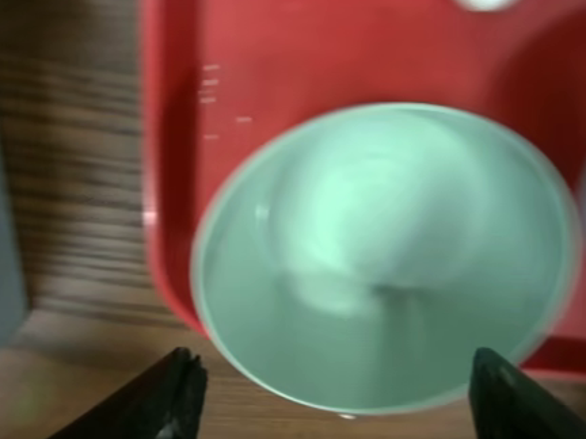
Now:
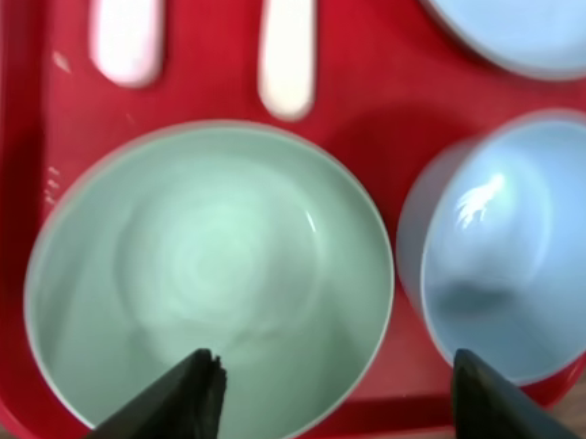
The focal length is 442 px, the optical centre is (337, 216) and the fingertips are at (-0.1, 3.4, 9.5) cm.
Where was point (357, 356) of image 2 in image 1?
[516, 320]
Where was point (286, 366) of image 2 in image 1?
[426, 321]
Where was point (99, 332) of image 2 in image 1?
[247, 273]
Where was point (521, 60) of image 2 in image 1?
out of view
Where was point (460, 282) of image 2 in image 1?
out of view
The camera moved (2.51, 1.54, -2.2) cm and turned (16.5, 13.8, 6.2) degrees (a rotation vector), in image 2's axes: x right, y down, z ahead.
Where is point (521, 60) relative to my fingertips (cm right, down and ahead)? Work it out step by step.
Same point in image 1: out of view, so can't triangulate
Depth by eye ≈ 20.4 cm
Right of the camera = (x − centre x) × depth ÷ focal length = (521 − 337) × 20.4 ÷ 442 = 8.5 cm
Down from the camera = (y − centre y) × depth ÷ focal length = (60 − 216) × 20.4 ÷ 442 = -7.2 cm
From the fingertips = (right, down, depth) − fingertips = (8.5, -7.2, 20.4) − (-0.1, 3.4, 9.5) = (8.6, -10.6, 10.9) cm
Would the fingertips close on that exact spot? no
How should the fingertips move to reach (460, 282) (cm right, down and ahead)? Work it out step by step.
Same point in image 1: out of view, so can't triangulate
Depth by eye ≈ 22.6 cm
Right of the camera = (x − centre x) × depth ÷ focal length = (460 − 337) × 22.6 ÷ 442 = 6.3 cm
Down from the camera = (y − centre y) × depth ÷ focal length = (282 − 216) × 22.6 ÷ 442 = 3.4 cm
From the fingertips = (right, down, depth) − fingertips = (6.3, 3.4, 22.6) − (-0.1, 3.4, 9.5) = (6.4, 0.0, 13.1) cm
Would the fingertips close on that exact spot? no
